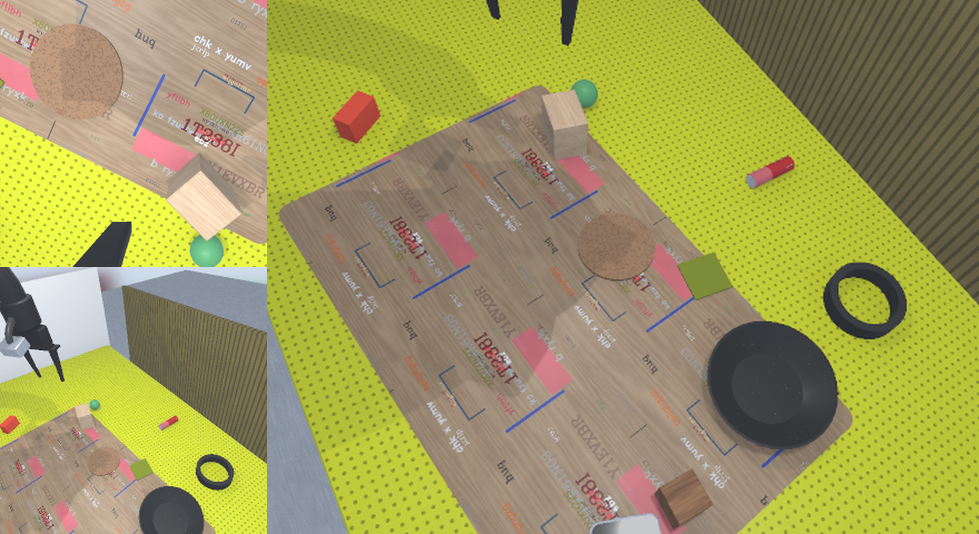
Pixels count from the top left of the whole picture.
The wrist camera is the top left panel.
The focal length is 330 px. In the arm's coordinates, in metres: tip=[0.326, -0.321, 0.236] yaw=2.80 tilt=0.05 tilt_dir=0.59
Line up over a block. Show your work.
Block: at (203, 197)
Going straight down, the gripper lands at: (202, 117)
Offset right in the picture ≈ 0.002 m
Offset up in the picture ≈ -0.068 m
Picture right, in the arm's axes = (cos(yaw), sin(yaw)) = (cos(2.80), sin(2.80)) = (-0.942, 0.335)
Picture up, in the arm's axes = (-sin(yaw), cos(yaw)) = (-0.335, -0.942)
Move = offset right * picture right + offset up * picture up = 0.002 * (-0.942, 0.335) + (-0.068) * (-0.335, -0.942) = (0.021, 0.065) m
New position = tip + move = (0.326, -0.321) + (0.021, 0.065) = (0.347, -0.256) m
Distance to move = sqrt(0.021^2 + 0.065^2) = 0.068 m
Lined up already (within 0.02 m)? 0.068 >= 0.02, so no
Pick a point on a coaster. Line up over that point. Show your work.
Coaster: at (76, 71)
Going straight down, the gripper lands at: (202, 117)
Offset right in the picture ≈ -0.137 m
Offset up in the picture ≈ 0.045 m
Picture right, in the arm's axes = (cos(yaw), sin(yaw)) = (cos(2.80), sin(2.80)) = (-0.942, 0.335)
Picture up, in the arm's axes = (-sin(yaw), cos(yaw)) = (-0.335, -0.942)
Move = offset right * picture right + offset up * picture up = -0.137 * (-0.942, 0.335) + 0.045 * (-0.335, -0.942) = (0.114, -0.088) m
New position = tip + move = (0.326, -0.321) + (0.114, -0.088) = (0.440, -0.409) m
Distance to move = sqrt(0.114^2 + (-0.088)^2) = 0.144 m
Lined up already (within 0.02 m)? 0.144 >= 0.02, so no
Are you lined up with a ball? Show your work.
Ball: at (206, 251)
Going straight down, the gripper lands at: (202, 117)
Offset right in the picture ≈ 0.010 m
Offset up in the picture ≈ -0.146 m
Picture right, in the arm's axes = (cos(yaw), sin(yaw)) = (cos(2.80), sin(2.80)) = (-0.942, 0.335)
Picture up, in the arm's axes = (-sin(yaw), cos(yaw)) = (-0.335, -0.942)
Move = offset right * picture right + offset up * picture up = 0.010 * (-0.942, 0.335) + (-0.146) * (-0.335, -0.942) = (0.039, 0.141) m
New position = tip + move = (0.326, -0.321) + (0.039, 0.141) = (0.365, -0.180) m
Distance to move = sqrt(0.039^2 + 0.141^2) = 0.146 m
Lined up (within 0.02 m)? 0.146 >= 0.02, so no
